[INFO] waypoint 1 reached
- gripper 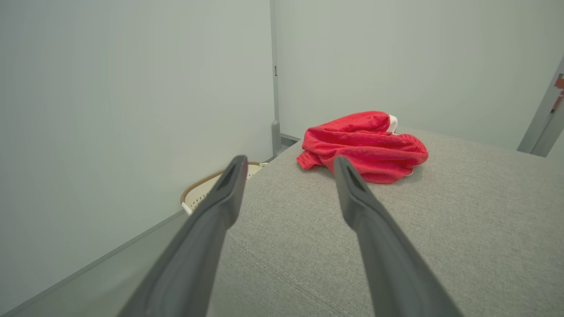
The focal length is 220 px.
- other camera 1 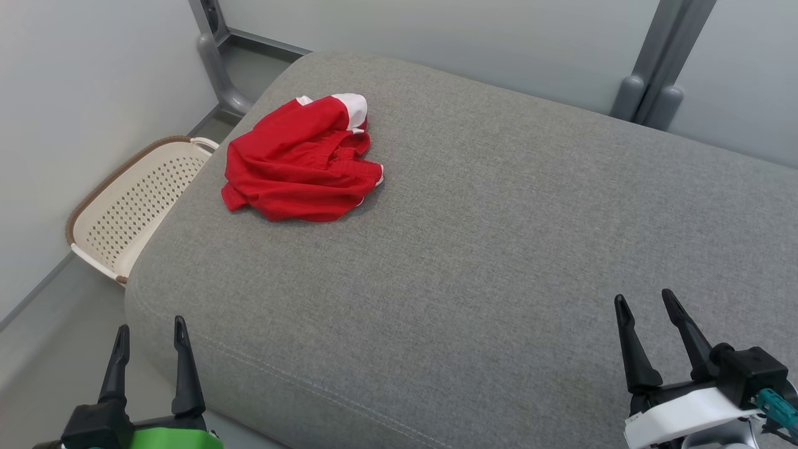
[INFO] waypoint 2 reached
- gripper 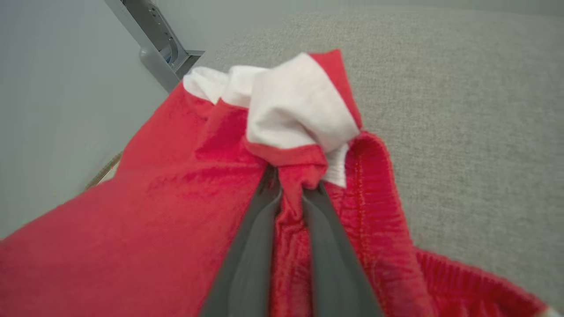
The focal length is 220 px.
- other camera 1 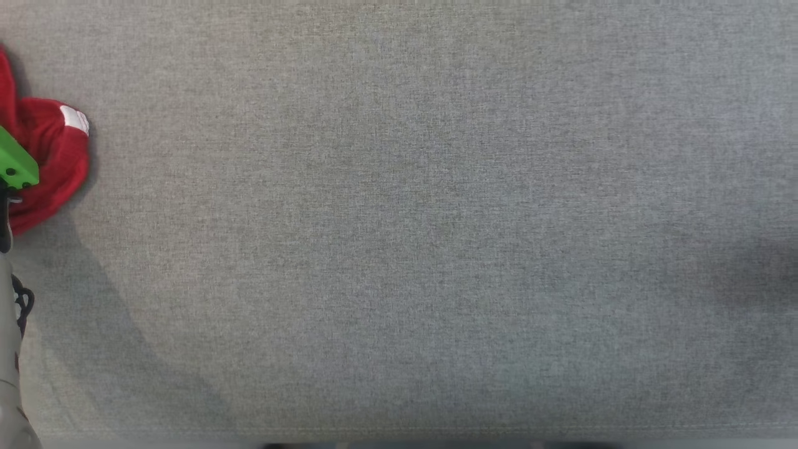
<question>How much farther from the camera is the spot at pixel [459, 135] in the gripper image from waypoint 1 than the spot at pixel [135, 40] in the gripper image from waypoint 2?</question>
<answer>280 millimetres</answer>
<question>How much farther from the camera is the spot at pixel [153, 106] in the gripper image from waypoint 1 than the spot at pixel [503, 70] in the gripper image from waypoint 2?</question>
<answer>409 millimetres</answer>
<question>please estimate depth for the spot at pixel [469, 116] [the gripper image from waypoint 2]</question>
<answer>Approx. 117 millimetres</answer>
